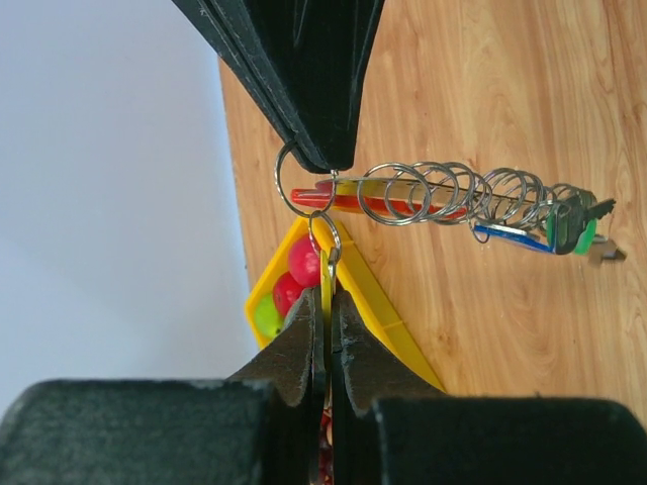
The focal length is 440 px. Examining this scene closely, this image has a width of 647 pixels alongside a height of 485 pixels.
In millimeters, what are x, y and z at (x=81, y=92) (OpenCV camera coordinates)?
(-395, -245, 717)

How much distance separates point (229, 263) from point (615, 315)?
64.6cm

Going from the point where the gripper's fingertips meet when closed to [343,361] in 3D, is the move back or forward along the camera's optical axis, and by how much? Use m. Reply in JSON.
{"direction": "back", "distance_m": 0.059}

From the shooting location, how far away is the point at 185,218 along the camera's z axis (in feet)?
2.619

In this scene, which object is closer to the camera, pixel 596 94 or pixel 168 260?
pixel 596 94

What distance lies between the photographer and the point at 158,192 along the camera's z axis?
0.775m

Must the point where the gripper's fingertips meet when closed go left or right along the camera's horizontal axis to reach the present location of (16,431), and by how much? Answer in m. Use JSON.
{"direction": "left", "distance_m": 0.024}

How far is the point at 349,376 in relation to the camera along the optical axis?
81 mm

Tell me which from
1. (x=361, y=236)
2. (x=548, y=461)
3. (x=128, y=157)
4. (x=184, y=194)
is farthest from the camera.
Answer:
(x=184, y=194)

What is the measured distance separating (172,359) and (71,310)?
0.180 metres

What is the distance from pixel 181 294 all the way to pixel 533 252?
1.936 ft

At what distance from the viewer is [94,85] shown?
0.729 metres

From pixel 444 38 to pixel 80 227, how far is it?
595 millimetres

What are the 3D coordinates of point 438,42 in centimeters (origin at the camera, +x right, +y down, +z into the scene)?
(12.3, -21.3, 46.4)

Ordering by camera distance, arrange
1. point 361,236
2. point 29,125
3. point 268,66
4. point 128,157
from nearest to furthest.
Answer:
point 268,66, point 361,236, point 29,125, point 128,157

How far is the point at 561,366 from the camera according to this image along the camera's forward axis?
0.391 meters

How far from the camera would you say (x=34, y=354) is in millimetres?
641

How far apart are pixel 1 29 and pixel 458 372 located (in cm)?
80.5

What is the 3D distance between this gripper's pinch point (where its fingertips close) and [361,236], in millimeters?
435

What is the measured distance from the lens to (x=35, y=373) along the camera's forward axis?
0.639 metres

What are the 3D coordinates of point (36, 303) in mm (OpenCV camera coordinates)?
(-424, 91, 649)

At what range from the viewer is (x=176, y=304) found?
772 mm

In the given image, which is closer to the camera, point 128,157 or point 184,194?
point 128,157

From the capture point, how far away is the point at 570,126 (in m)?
0.369

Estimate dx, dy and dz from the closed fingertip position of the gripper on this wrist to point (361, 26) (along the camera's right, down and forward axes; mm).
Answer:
(10, -84, -17)

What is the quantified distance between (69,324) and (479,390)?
1.953ft

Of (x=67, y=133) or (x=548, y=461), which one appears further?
(x=67, y=133)
